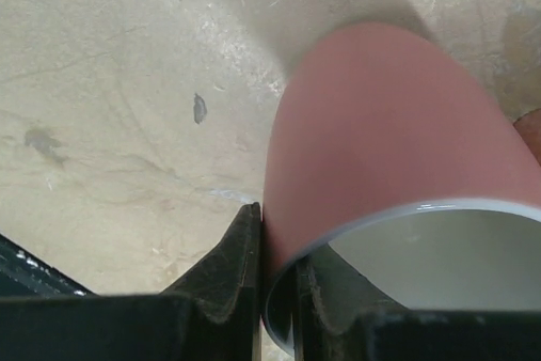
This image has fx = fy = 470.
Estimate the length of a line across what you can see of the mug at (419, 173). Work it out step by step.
Physical size ≈ 6.7 cm
Edge pixels: (264, 197), (533, 157)
Size in the image = √((533 - 264)² + (197 - 157)²) = 272 px
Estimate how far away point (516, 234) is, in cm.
13.5
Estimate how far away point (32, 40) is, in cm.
18.8
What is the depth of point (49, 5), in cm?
17.9
